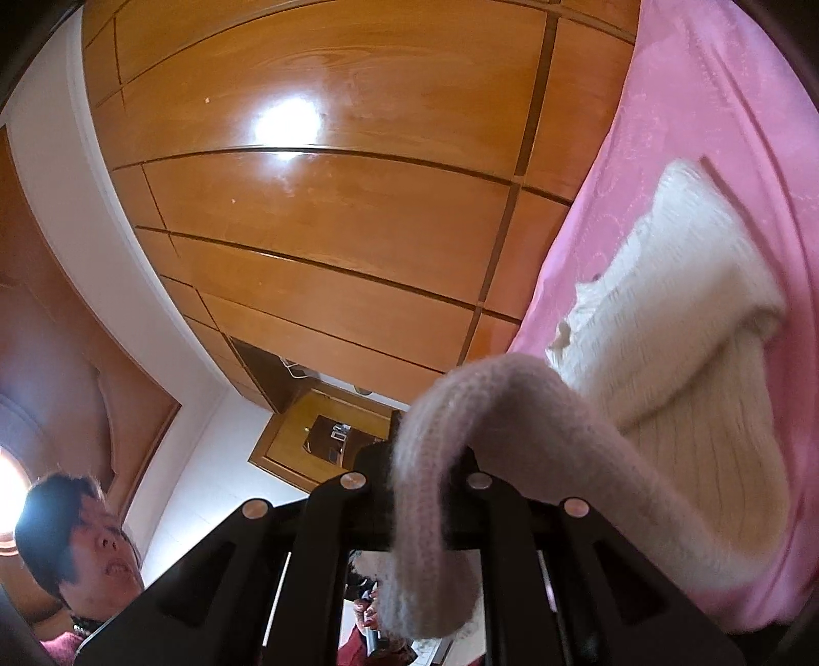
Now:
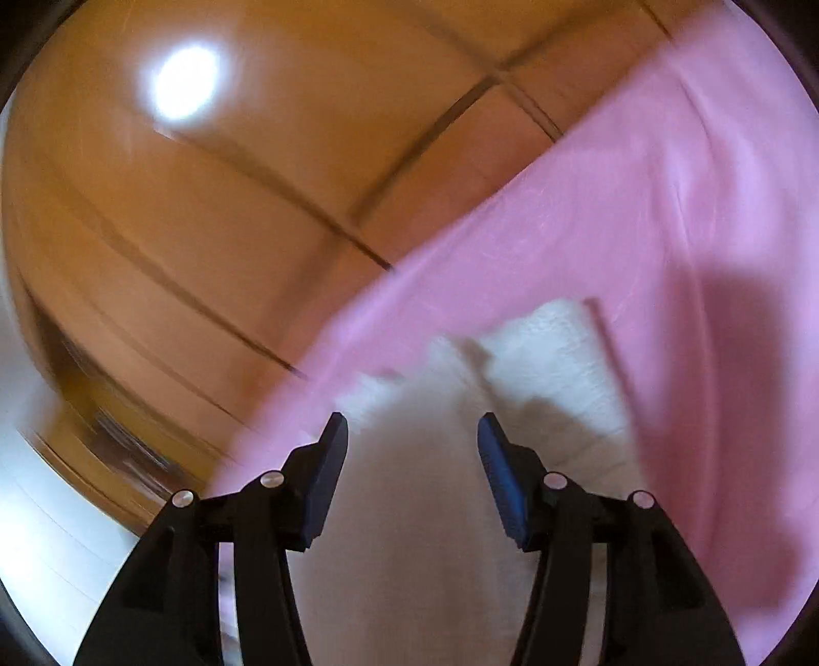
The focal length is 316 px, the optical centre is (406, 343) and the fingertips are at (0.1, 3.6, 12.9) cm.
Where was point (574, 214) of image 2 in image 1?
[670, 102]
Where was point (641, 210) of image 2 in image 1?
[704, 80]
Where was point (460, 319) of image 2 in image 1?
[631, 213]
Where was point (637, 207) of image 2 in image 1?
[701, 79]
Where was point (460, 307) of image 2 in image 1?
[628, 204]
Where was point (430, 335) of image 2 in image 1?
[615, 234]
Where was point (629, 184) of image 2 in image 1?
[689, 62]
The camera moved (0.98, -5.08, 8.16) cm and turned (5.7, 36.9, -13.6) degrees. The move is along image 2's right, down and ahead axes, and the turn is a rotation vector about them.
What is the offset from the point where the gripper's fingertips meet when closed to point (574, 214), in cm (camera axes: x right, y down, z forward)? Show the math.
Match in image 1: (670, 102)
Lens distortion: too large to triangulate
Depth ~ 23.1 cm
Right of the camera ~ 14.6 cm
Down from the camera ~ -11.2 cm
From the fingertips = (right, down, depth) - fingertips = (14.6, -11.2, 23.1) - (0.1, 3.6, 12.9) = (14.5, -14.8, 10.2) cm
Is that point where the fingertips would close? no
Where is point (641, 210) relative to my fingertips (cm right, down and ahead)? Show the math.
Match in image 1: (704, 80)
Lens distortion: too large to triangulate
Depth ~ 16.2 cm
Right of the camera ~ 16.5 cm
Down from the camera ~ -9.3 cm
From the fingertips = (right, down, depth) - fingertips = (16.5, -9.3, 16.2) - (0.1, 3.6, 12.9) = (16.4, -12.9, 3.3) cm
Is that point where the fingertips would close? no
